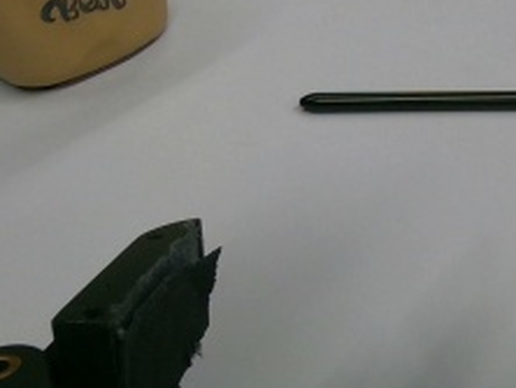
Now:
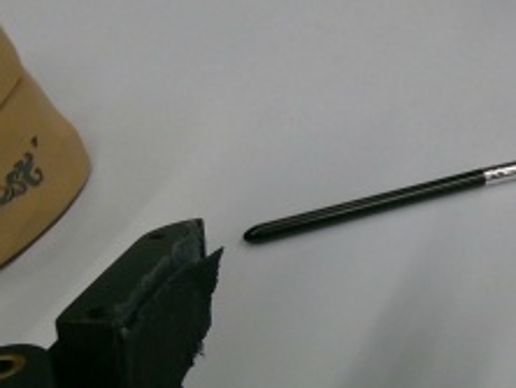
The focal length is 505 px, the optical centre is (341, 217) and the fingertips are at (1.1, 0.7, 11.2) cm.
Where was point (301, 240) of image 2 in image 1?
[355, 120]
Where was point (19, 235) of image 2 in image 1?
[90, 54]
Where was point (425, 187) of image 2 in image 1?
[486, 95]
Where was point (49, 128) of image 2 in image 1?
out of view
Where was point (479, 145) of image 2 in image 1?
out of view
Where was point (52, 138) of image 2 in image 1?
out of view
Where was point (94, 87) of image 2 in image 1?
out of view
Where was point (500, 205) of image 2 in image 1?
out of view
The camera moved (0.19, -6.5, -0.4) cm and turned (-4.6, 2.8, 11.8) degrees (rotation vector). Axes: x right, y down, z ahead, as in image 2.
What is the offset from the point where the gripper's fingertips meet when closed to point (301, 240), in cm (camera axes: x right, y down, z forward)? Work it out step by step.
Match in image 1: (355, 120)
Lens distortion: small
Without the rotation = (355, 120) rotated by (4.6, -2.8, -11.8) degrees = (306, 79)
Shift in y = 79 − 240 = -161 px
Pixels from centre = 79 − 217 = -138 px
Depth = (focal length × move down − pixels from centre × move ahead) ÷ shift = (505 × (-6.5) − (-138) × (-0.4)) ÷ (-161) = (-3282.5 − 55.2) ÷ (-161) = -3337.7 ÷ (-161) = 20.7 cm
Right of the camera = (x − centre x) × depth ÷ focal length = (301 − 341) × 20.7 ÷ 505 = -1.6 cm
Down from the camera = (y − centre y) × depth ÷ focal length = (240 − 217) × 20.7 ÷ 505 = 0.9 cm
From the fingertips = (right, down, depth) − fingertips = (-1.6, 0.9, 20.7) − (1.1, 0.7, 11.2) = (-2.7, 0.2, 9.5) cm
If I closed now, would that point be between the fingertips? no
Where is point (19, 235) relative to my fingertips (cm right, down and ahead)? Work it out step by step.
Match in image 1: (90, 54)
Lens distortion: small
Without the rotation = (90, 54) rotated by (4.6, -2.8, -11.8) degrees = (17, 64)
Shift in y = 64 − 235 = -171 px
Pixels from centre = 64 − 217 = -153 px
Depth = (focal length × move down − pixels from centre × move ahead) ÷ shift = (505 × (-6.5) − (-153) × (-0.4)) ÷ (-171) = (-3282.5 − 61.2) ÷ (-171) = -3343.7 ÷ (-171) = 19.6 cm
Right of the camera ≈ -12.7 cm
Down from the camera ≈ 0.7 cm
From the fingertips = (right, down, depth) − fingertips = (-12.7, 0.7, 19.6) − (1.1, 0.7, 11.2) = (-13.8, 0.0, 8.4) cm
If I closed now, would that point be between the fingertips? no
